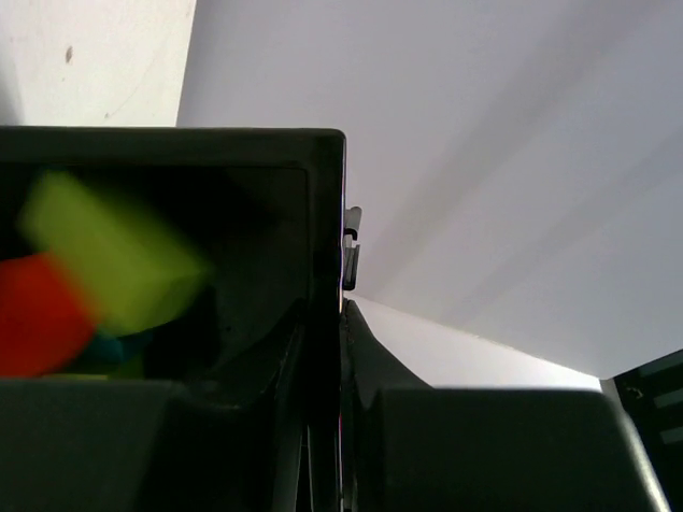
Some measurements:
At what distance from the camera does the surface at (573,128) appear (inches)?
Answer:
It's about 18.2 inches away.
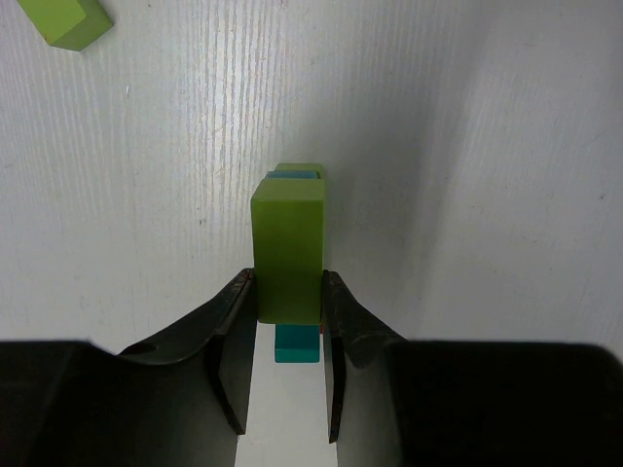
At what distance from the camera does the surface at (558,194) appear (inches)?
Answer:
It's about 8.9 inches away.
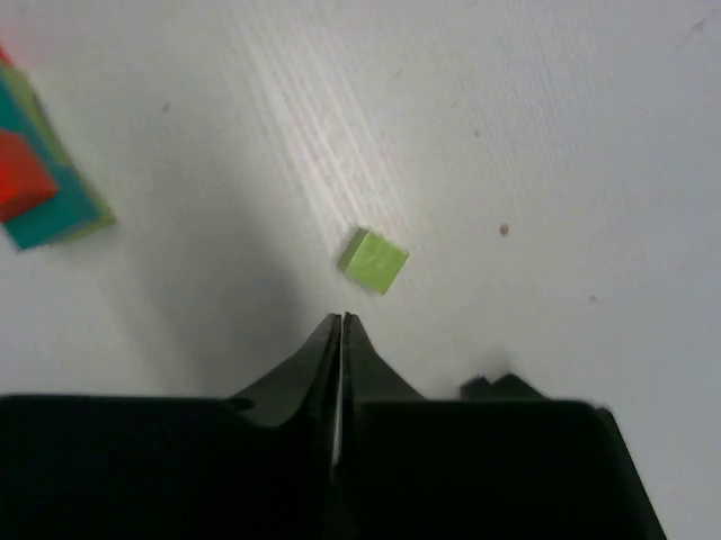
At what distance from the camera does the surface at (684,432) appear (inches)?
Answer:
It's about 11.6 inches away.
